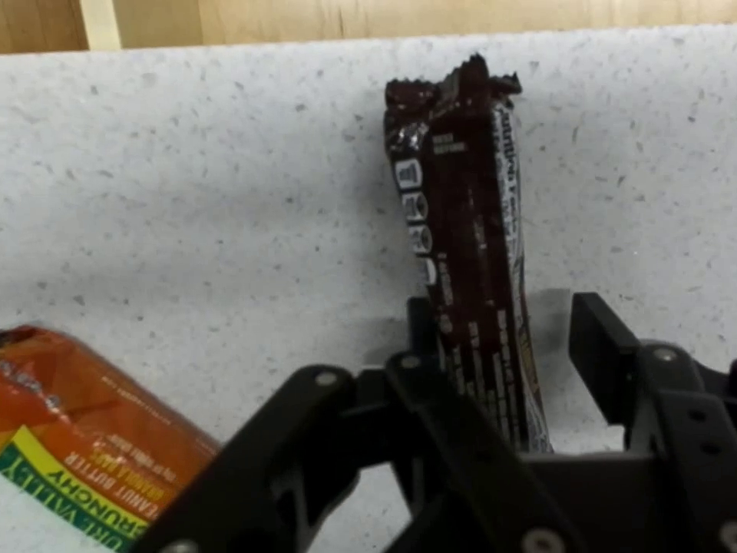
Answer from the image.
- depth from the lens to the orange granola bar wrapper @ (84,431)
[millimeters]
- Around 175 millimeters.
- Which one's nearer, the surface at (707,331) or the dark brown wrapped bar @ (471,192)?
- The dark brown wrapped bar @ (471,192).
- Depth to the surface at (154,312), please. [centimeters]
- Around 18.6 centimeters.
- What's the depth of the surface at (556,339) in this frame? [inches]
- Around 7.0 inches.
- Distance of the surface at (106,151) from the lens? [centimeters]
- Around 16.9 centimeters.
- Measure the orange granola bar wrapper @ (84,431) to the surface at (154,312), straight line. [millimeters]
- Around 40 millimeters.
